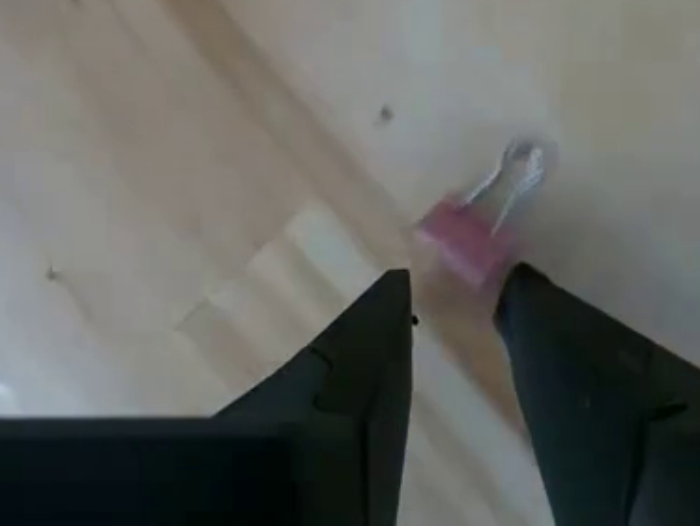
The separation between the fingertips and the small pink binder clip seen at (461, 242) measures 1.3 centimeters.
